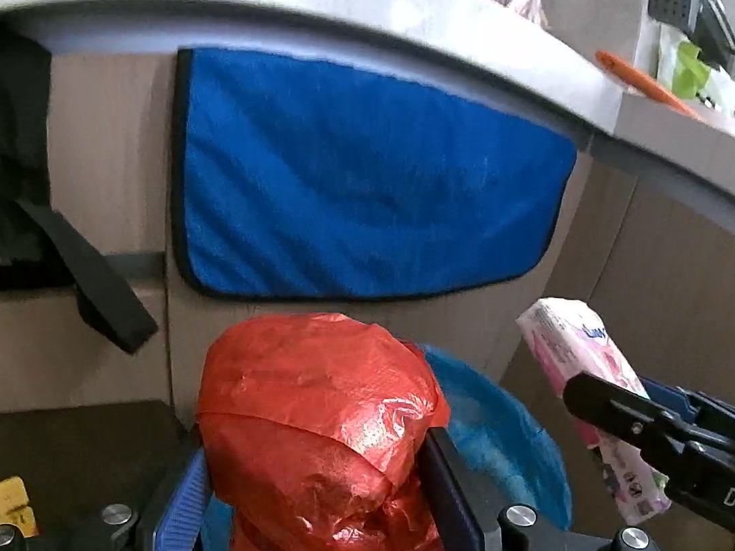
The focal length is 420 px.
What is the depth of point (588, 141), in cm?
34.4
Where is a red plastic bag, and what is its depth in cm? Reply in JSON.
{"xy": [314, 411], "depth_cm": 9.6}
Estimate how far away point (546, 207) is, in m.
0.350
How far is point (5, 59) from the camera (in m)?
0.143
